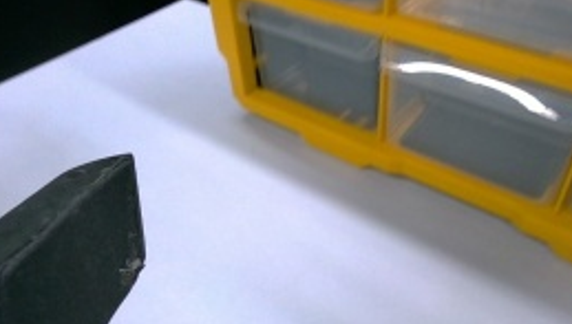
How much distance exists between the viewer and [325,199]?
0.33 meters

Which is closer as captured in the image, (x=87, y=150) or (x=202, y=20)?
(x=87, y=150)

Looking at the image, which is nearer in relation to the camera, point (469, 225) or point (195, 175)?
point (469, 225)

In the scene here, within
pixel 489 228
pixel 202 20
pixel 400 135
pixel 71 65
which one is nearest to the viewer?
pixel 489 228

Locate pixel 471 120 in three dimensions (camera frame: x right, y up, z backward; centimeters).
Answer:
(11.1, 2.5, -27.8)

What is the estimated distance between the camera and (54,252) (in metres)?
0.07

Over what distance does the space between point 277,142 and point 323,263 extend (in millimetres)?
122

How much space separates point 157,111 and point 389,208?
0.23 metres

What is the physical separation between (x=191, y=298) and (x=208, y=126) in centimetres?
16.3

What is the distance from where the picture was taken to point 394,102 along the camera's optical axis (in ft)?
1.01

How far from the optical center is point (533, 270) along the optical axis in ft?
0.90

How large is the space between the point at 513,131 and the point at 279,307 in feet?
0.55

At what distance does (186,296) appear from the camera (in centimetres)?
28.8

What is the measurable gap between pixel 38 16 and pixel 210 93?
1.02 metres

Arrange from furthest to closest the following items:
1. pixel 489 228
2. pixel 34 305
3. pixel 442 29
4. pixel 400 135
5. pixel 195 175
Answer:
pixel 195 175 > pixel 400 135 > pixel 489 228 > pixel 442 29 > pixel 34 305

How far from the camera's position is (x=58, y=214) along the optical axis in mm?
72

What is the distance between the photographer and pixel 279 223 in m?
0.32

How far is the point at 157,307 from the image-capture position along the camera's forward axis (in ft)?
0.93

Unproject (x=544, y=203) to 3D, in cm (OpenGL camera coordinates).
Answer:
(15.4, -2.5, -27.3)

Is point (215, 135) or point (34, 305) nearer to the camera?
point (34, 305)

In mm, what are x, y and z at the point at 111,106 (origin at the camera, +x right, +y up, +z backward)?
(-155, 50, -444)

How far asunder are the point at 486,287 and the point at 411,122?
111 mm

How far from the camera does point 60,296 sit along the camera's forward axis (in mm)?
72
